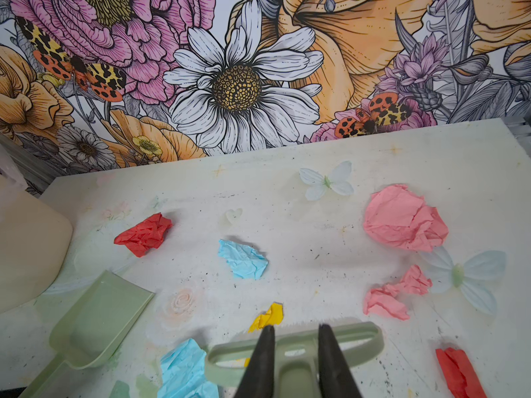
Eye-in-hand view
Question: Where along the depth axis is the pink scraps at pixel (x=404, y=219), counting from the camera, in meters? Tell me briefly.
Answer: About 0.315 meters from the camera.

Question: Not the length, the width: how wide is the pink scraps at pixel (x=404, y=219), in meters? Tell me briefly.
Answer: About 0.076 meters across.

Question: what is distance of the brush at pixel (x=297, y=370) to the camera
Give it in meters. Tell me briefly.
Answer: 0.069 meters or so.

Question: what is distance between the brush at pixel (x=297, y=370) and the pink scraps at pixel (x=404, y=219)
Give it in meters. Answer in a sentence.
Answer: I'd say 0.290 meters.

